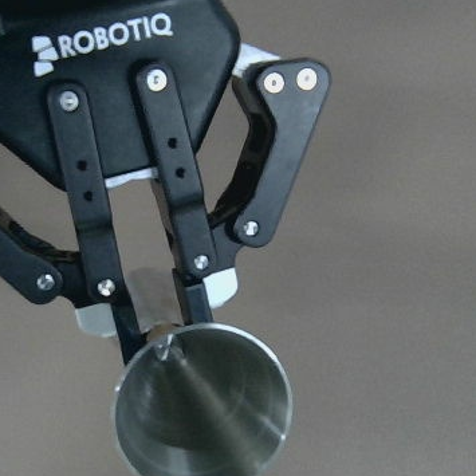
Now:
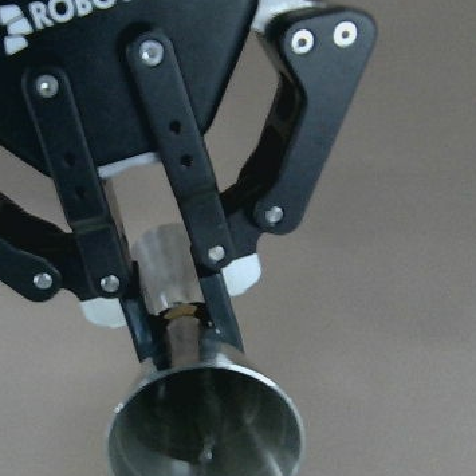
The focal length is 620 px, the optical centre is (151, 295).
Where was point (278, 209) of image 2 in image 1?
[254, 224]
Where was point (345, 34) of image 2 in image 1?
[307, 78]
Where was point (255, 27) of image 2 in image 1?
[235, 73]
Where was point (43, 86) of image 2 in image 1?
[65, 101]
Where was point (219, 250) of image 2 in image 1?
[203, 259]
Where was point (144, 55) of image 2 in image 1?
[150, 82]
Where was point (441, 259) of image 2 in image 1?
[379, 324]
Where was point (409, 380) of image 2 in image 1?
[359, 437]
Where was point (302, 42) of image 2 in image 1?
[273, 82]
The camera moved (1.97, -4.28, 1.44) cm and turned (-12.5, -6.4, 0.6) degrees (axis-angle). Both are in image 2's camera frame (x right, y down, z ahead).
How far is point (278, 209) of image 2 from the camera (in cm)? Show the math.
Same point in image 1: (254, 224)
Lens distortion: small
Without the rotation = (254, 224) rotated by (12.5, 6.4, -0.6) degrees = (333, 76)
Disparity in y = 76 - 209 = -133 px
Pixels from centre = 76 - 295 = -219 px
Depth = (focal length * move down - pixels from centre * move ahead) / disparity = (620 * (-4.28) - (-219) * 1.44) / (-133) = (-2653.6 - (-315.36)) / (-133) = -2338.24 / (-133) = 17.6 cm
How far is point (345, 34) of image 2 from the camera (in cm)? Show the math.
Same point in image 1: (307, 78)
Lens distortion: small
Without the rotation = (307, 78) rotated by (12.5, 6.4, -0.6) degrees = (403, -104)
Disparity in y = -104 - 34 = -138 px
Pixels from centre = -104 - 295 = -399 px
Depth = (focal length * move down - pixels from centre * move ahead) / disparity = (620 * (-4.28) - (-399) * 1.44) / (-138) = (-2653.6 - (-574.56)) / (-138) = -2079.04 / (-138) = 15.1 cm
